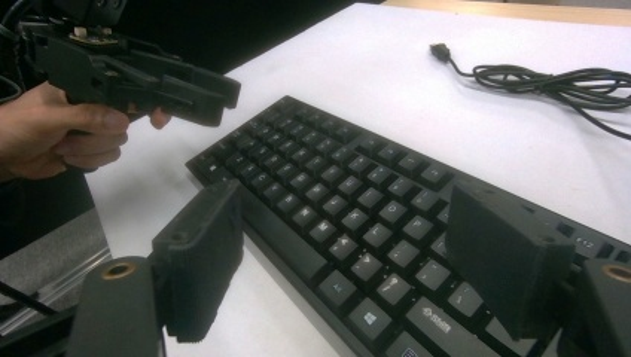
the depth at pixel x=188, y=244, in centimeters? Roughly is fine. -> 7 centimeters
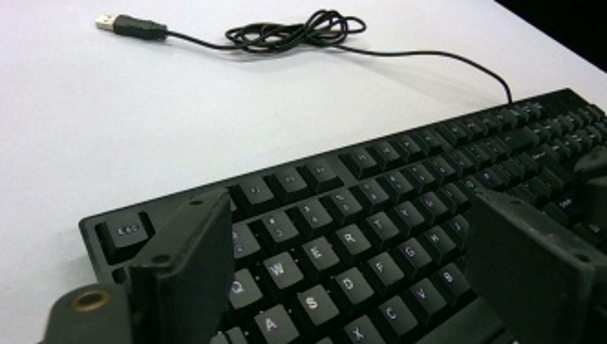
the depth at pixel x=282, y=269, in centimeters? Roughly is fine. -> 16 centimeters
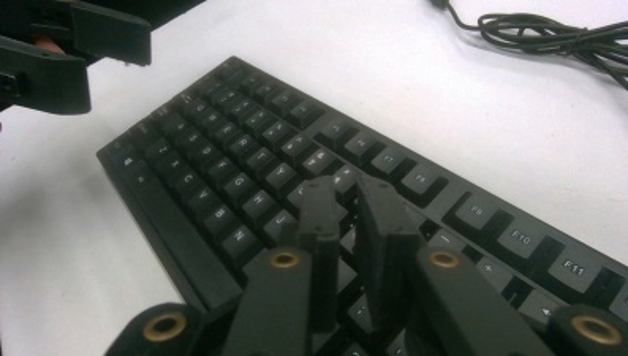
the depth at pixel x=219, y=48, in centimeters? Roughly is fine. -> 33 centimeters
